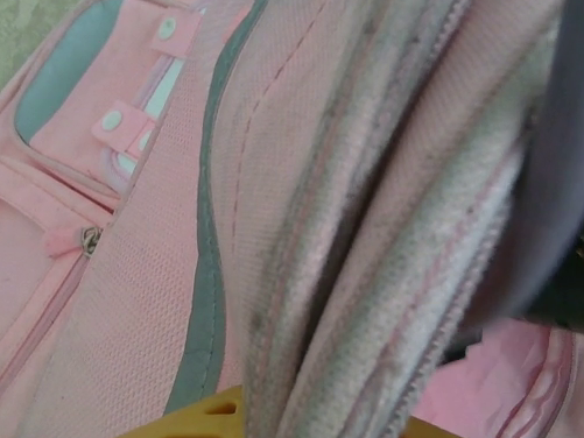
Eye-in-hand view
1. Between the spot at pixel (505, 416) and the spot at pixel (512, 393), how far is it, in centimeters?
Approximately 1 cm
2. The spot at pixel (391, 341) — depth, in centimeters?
Approximately 5 cm
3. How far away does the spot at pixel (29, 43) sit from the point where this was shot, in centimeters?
Approximately 38 cm
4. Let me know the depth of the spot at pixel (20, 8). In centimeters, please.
Approximately 39 cm
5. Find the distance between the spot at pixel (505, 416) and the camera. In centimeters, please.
Approximately 21 cm
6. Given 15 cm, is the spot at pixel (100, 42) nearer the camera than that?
No
